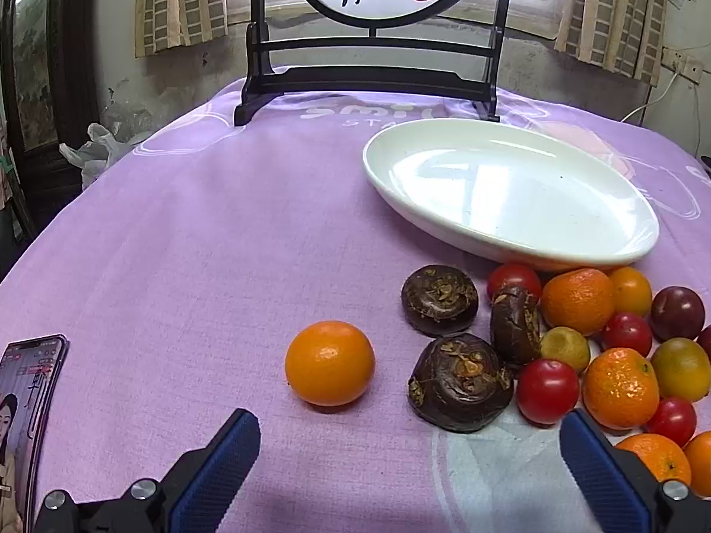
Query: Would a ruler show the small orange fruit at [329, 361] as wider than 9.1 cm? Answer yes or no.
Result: no
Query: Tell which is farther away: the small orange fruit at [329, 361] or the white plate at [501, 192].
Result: It would be the white plate.
